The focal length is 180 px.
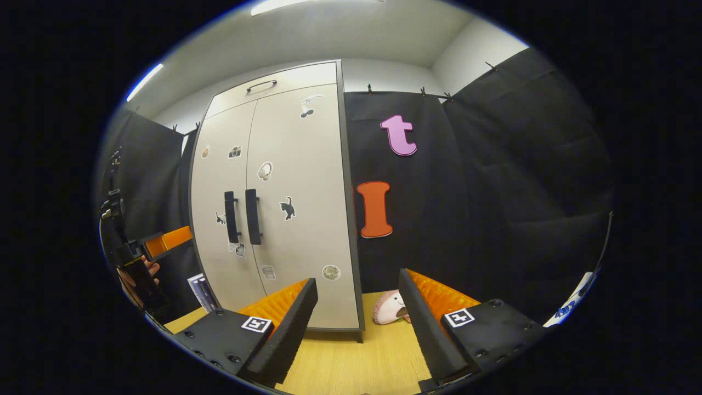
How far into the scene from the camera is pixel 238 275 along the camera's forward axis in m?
0.390

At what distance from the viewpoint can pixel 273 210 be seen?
388 millimetres

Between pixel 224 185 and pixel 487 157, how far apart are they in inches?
45.52

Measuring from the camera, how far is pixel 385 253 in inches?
34.94

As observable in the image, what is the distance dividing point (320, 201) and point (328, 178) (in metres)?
0.062

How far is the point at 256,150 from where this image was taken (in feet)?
1.302

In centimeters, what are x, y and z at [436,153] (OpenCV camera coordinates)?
(49.3, -31.3, 89.4)

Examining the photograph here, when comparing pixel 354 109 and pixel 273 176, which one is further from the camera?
pixel 354 109

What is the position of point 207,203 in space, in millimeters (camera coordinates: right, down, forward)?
(-443, 8, 402)

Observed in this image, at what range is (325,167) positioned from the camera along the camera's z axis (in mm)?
392

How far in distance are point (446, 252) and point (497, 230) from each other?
0.341m

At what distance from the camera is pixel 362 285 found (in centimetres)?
89.5

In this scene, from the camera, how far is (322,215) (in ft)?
1.271

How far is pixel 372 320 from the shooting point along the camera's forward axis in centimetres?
59.3

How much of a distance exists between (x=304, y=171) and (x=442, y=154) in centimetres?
84.4

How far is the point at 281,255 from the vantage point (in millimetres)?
385

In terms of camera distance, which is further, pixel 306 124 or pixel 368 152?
pixel 368 152

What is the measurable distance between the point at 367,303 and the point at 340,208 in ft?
2.218

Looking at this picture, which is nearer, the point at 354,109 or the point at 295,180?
the point at 295,180

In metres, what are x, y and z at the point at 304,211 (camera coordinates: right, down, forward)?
(-0.108, 0.026, 0.387)

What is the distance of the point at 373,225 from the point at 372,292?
46.4cm
